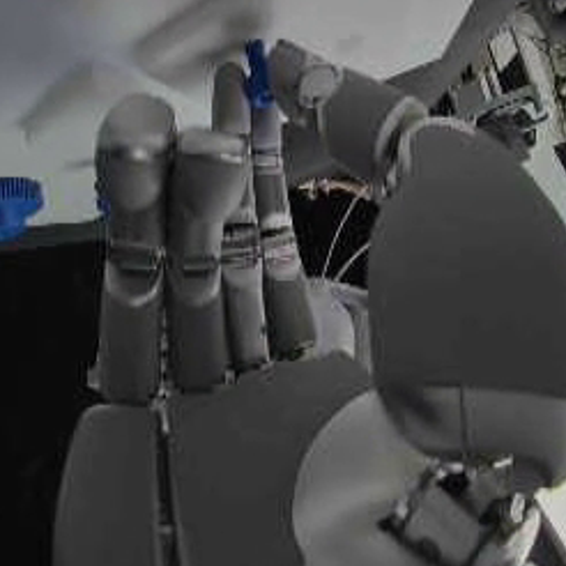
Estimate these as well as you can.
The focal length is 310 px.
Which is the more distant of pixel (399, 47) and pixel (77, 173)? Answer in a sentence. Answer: Comparing how far pixel (399, 47) and pixel (77, 173) are from the camera, the farther is pixel (77, 173).
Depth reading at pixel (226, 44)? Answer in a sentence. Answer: Seen from the camera, pixel (226, 44) lies at a depth of 4.0 in.
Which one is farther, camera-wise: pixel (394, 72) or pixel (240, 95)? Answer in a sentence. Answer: As for pixel (394, 72) and pixel (240, 95), the farther away is pixel (394, 72).
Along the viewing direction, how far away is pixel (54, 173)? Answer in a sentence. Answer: Seen from the camera, pixel (54, 173) lies at a depth of 6.5 in.
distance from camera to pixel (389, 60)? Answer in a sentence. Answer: The distance between the camera and pixel (389, 60) comes out to 6.7 in.
